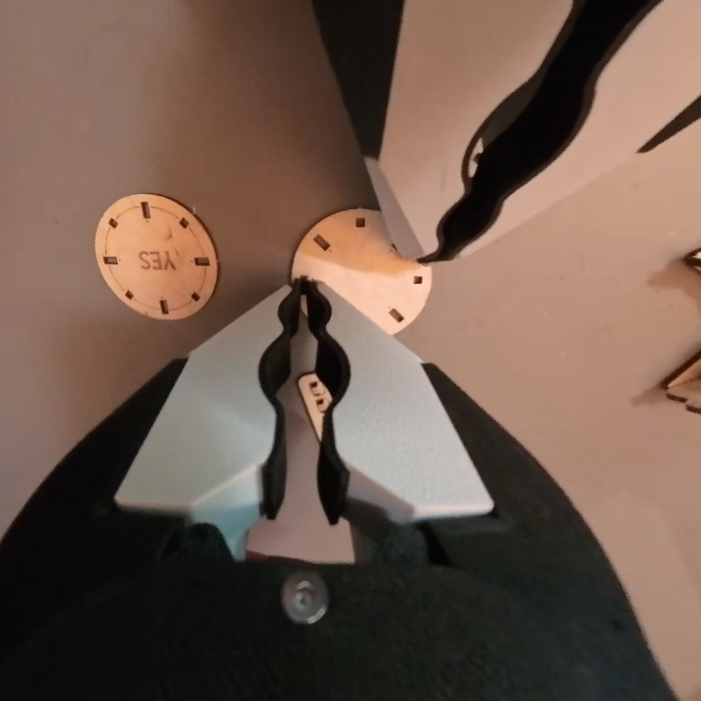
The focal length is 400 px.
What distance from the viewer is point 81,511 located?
2.38 inches

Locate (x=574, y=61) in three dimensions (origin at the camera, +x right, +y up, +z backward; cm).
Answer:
(4.0, 5.3, -7.4)

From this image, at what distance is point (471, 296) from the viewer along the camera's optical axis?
0.515 ft

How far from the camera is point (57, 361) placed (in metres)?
0.18

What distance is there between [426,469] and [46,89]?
17.9 cm

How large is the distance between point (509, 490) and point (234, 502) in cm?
4.6

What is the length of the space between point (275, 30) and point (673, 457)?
0.22 m

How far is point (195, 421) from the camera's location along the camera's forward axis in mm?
77

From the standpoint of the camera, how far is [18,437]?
0.21 m

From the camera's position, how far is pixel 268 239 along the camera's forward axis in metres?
0.15

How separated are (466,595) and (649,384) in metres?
0.15

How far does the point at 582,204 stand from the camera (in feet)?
0.46

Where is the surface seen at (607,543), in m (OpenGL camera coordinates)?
(0.117, -0.089, -0.210)

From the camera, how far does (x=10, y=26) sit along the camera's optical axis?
0.12m

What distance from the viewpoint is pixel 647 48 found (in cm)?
6.6

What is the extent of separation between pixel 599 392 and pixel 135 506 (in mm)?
172

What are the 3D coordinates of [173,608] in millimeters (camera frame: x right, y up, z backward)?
(-22, -31, -49)
